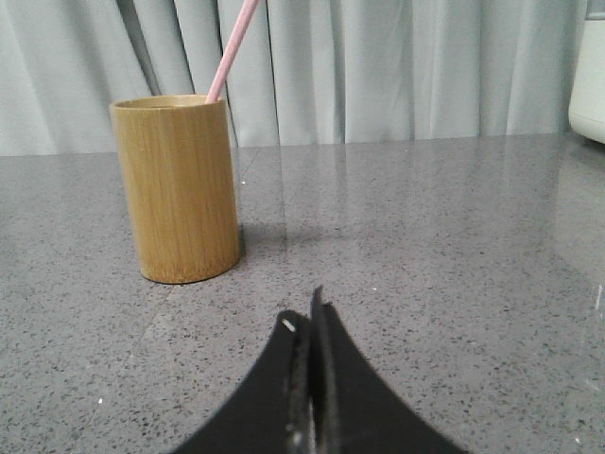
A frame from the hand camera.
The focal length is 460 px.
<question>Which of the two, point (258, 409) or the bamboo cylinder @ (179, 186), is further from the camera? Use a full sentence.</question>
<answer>Of point (258, 409) and the bamboo cylinder @ (179, 186), the one sitting further away is the bamboo cylinder @ (179, 186).</answer>
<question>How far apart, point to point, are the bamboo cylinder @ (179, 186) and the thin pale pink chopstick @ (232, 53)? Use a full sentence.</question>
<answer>The bamboo cylinder @ (179, 186) and the thin pale pink chopstick @ (232, 53) are 9.9 cm apart.</answer>
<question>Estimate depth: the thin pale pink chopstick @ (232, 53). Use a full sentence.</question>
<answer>The distance between the camera and the thin pale pink chopstick @ (232, 53) comes out to 32.0 cm.</answer>
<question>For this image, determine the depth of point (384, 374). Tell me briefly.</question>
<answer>The camera depth at point (384, 374) is 24.8 cm.</answer>
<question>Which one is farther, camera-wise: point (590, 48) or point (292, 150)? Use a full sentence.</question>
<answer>When point (590, 48) and point (292, 150) are compared by camera distance, the farther is point (292, 150).</answer>
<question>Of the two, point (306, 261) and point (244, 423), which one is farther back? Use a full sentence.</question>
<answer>From the camera's viewpoint, the farther of point (306, 261) and point (244, 423) is point (306, 261).</answer>
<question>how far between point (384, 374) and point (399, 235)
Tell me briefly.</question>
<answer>Straight-line distance, point (384, 374) to point (399, 235): 18.2 cm.</answer>
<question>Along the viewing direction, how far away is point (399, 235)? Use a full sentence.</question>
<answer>From where the picture was taken, point (399, 235) is about 41.2 cm away.</answer>
